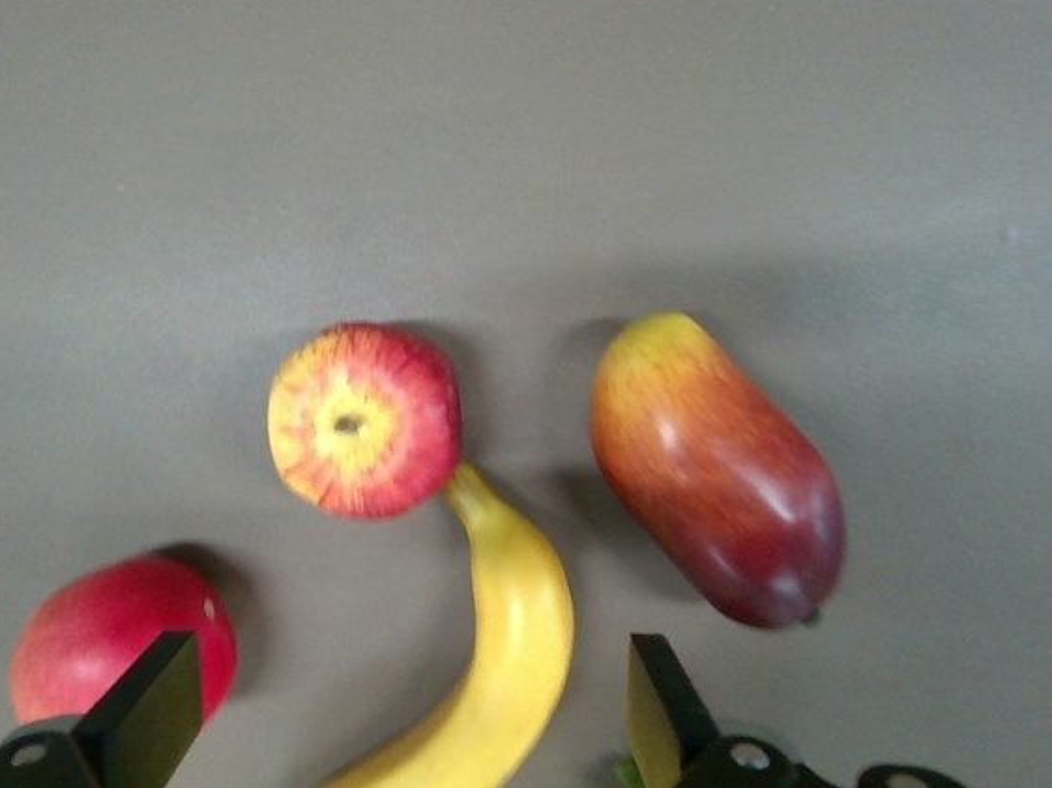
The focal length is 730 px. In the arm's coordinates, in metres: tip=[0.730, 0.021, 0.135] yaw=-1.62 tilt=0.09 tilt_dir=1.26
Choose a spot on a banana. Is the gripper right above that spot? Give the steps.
Banana: at (422, 783)
Going straight down, the gripper lands at: (462, 525)
Gap right in the picture ≈ -0.014 m
Gap up in the picture ≈ -0.094 m
Picture right, in the arm's axes = (cos(yaw), sin(yaw)) = (cos(-1.62), sin(-1.62)) = (-0.049, -0.999)
Picture up, in the arm's axes = (-sin(yaw), cos(yaw)) = (0.999, -0.049)
Move = gap right × picture right + gap up × picture up = -0.014 × (-0.049, -0.999) + (-0.094) × (0.999, -0.049) = (-0.093, 0.019) m
Goal = tip + move = (0.730, 0.021) + (-0.093, 0.019) = (0.637, 0.040) m
Distance to move = √((-0.093)² + 0.019²) = 0.095 m
Lined up (within 0.02 m)? 0.095 ≥ 0.02, so no
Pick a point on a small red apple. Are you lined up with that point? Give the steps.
Small red apple: at (98, 624)
Going straight down, the gripper lands at: (462, 525)
Gap right in the picture ≈ -0.125 m
Gap up in the picture ≈ -0.021 m
Picture right, in the arm's axes = (cos(yaw), sin(yaw)) = (cos(-1.62), sin(-1.62)) = (-0.049, -0.999)
Picture up, in the arm's axes = (-sin(yaw), cos(yaw)) = (0.999, -0.049)
Move = gap right × picture right + gap up × picture up = -0.125 × (-0.049, -0.999) + (-0.021) × (0.999, -0.049) = (-0.015, 0.126) m
Goal = tip + move = (0.730, 0.021) + (-0.015, 0.126) = (0.715, 0.147) m
Distance to move = √((-0.015)² + 0.126²) = 0.127 m
Lined up (within 0.02 m)? 0.127 ≥ 0.02, so no
